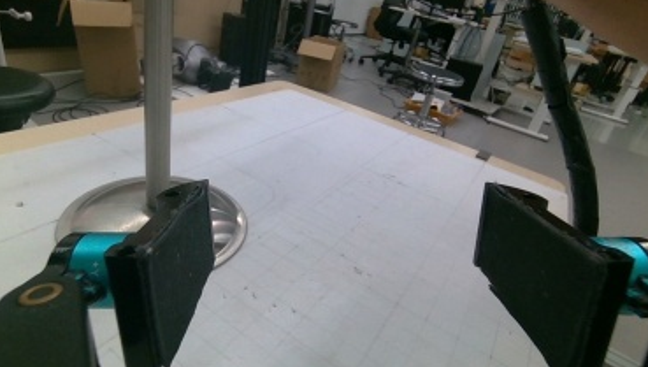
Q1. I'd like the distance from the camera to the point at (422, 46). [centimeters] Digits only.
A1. 396.1

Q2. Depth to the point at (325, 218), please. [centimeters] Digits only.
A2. 37.3

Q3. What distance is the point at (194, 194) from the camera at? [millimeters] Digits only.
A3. 88

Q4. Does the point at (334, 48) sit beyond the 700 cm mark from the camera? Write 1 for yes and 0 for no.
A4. 0

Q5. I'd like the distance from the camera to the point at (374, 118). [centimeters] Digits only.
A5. 73.5

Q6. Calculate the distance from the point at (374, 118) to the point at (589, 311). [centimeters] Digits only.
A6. 68.5

